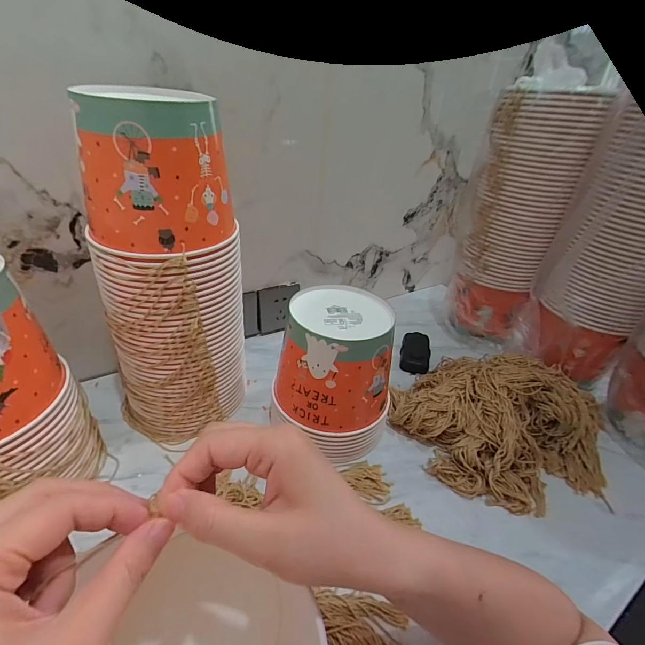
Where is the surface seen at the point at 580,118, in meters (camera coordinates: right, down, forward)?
(0.368, -0.291, 0.533)

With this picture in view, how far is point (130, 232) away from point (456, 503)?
478 mm

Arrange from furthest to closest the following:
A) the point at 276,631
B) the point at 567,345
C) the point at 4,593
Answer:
the point at 567,345
the point at 276,631
the point at 4,593

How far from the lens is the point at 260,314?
695 millimetres

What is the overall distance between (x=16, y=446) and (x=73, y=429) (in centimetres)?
5.8

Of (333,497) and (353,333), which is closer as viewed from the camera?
(333,497)

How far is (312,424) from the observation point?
1.520 feet

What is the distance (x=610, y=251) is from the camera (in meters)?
0.572

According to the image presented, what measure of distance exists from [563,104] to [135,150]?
56.9 cm

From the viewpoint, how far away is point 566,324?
59.0 centimetres

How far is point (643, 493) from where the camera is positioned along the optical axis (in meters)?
0.546

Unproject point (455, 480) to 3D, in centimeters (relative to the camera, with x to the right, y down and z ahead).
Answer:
(16.9, 20.2, 47.7)

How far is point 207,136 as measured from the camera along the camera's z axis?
358 millimetres

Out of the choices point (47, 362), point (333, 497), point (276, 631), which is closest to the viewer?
point (333, 497)

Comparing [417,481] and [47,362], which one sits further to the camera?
[417,481]

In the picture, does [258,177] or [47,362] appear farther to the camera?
[258,177]

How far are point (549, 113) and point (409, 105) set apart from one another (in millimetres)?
232

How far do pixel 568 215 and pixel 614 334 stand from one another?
0.654ft

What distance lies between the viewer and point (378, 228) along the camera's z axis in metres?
0.766

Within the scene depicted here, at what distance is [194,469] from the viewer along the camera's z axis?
0.682ft

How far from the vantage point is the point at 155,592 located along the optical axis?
313 mm

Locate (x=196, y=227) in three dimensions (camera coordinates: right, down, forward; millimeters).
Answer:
(-127, -96, 377)

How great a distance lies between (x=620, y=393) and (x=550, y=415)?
149mm
